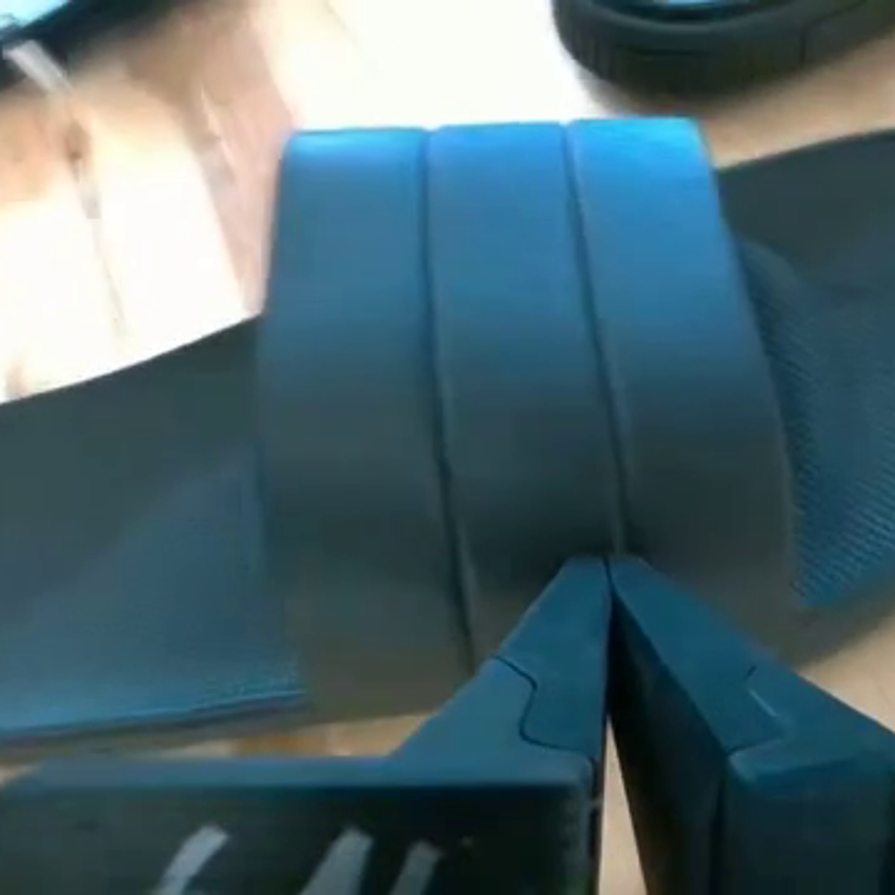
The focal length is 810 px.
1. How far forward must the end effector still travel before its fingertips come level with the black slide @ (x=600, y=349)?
Looks like 2.0 cm.
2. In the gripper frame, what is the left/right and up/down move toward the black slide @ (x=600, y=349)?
Adjust 0.2 cm to the left and 2.8 cm up.
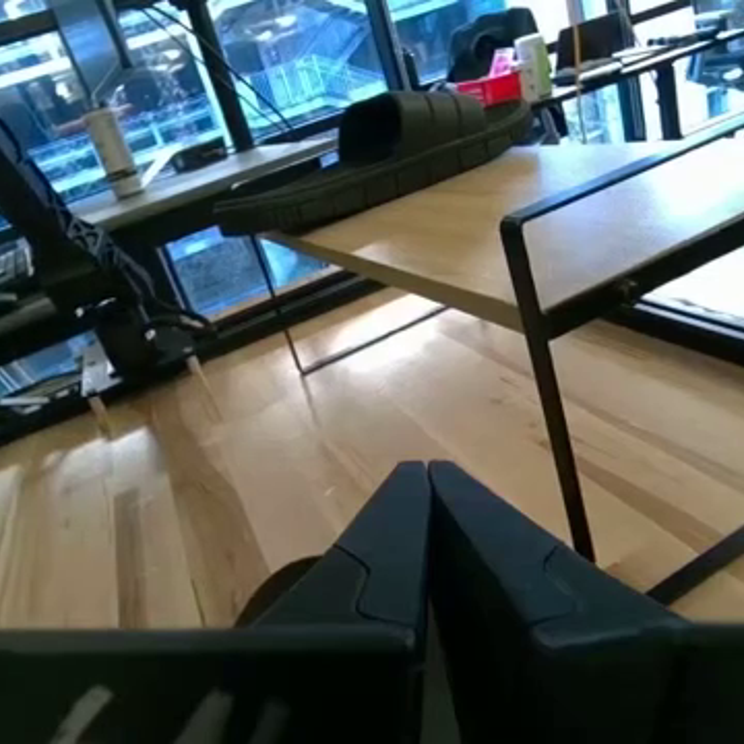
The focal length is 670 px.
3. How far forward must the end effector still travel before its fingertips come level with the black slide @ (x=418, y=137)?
Looks like 40.7 cm.
